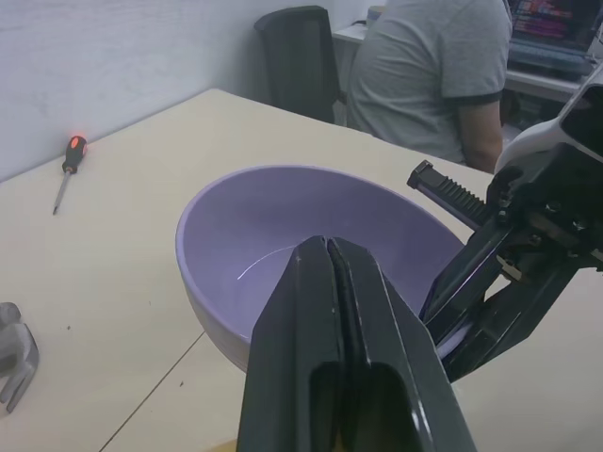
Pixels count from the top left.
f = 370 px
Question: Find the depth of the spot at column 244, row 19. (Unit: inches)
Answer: 32.9

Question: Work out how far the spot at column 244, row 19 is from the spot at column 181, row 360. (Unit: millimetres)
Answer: 788

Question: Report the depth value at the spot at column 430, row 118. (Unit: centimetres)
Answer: 85.1

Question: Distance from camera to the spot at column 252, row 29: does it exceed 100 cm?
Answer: no

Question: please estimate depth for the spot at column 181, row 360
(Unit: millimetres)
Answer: 315

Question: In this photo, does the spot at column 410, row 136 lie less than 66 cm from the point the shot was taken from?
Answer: no

